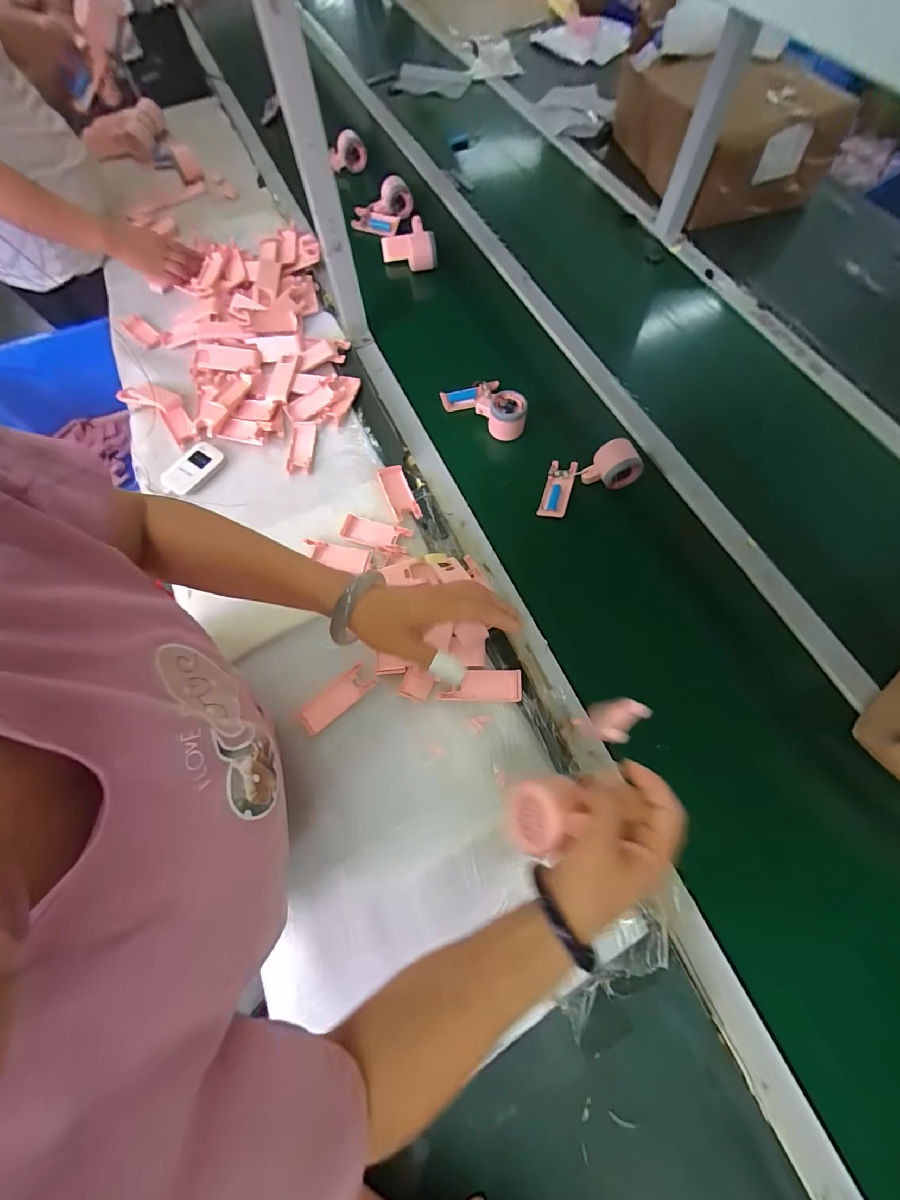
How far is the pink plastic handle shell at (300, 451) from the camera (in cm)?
68.2
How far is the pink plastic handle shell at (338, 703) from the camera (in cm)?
53.1
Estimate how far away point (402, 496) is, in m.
0.626
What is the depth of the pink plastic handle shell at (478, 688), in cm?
52.6
